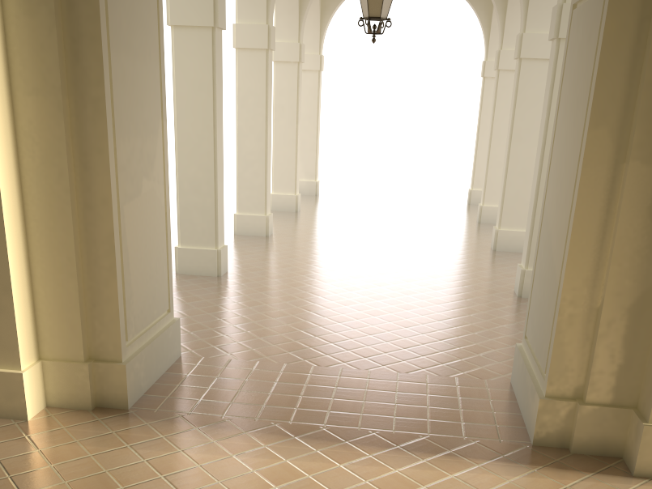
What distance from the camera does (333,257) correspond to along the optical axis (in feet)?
43.1

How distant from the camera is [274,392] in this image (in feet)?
21.8

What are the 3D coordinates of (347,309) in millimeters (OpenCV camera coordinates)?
(288, 886, 9674)

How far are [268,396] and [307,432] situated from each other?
86 centimetres

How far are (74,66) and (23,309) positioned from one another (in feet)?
6.38

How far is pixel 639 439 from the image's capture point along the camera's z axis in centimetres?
524

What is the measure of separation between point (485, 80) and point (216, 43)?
40.6 feet

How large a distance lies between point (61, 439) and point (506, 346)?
513 cm

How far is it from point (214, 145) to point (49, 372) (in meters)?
5.61

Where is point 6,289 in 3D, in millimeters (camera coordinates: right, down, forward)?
(-2541, 358, 5665)

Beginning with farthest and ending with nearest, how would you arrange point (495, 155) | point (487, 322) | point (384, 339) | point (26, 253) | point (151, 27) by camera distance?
point (495, 155), point (487, 322), point (384, 339), point (151, 27), point (26, 253)

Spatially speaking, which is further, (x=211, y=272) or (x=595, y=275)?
(x=211, y=272)

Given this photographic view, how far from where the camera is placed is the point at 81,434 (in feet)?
18.4

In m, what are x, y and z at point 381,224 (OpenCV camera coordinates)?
(1.32, -0.45, 17.29)

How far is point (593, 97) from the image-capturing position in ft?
17.3

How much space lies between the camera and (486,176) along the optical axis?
1811cm

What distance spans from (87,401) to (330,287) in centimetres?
536

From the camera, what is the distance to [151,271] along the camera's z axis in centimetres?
676

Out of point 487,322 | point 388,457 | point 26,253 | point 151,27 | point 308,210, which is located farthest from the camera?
point 308,210

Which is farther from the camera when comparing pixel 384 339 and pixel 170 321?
pixel 384 339

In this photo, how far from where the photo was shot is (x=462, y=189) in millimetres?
26397

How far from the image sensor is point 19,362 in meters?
5.77
